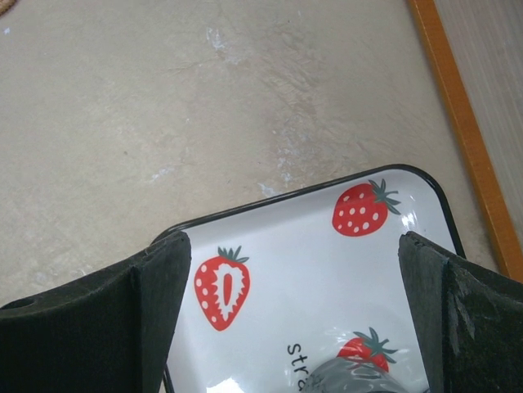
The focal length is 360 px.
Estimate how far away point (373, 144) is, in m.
0.326
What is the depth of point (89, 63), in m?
0.314
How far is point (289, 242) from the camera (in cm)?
30.6
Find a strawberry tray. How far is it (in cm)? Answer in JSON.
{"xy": [295, 298], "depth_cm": 30.1}
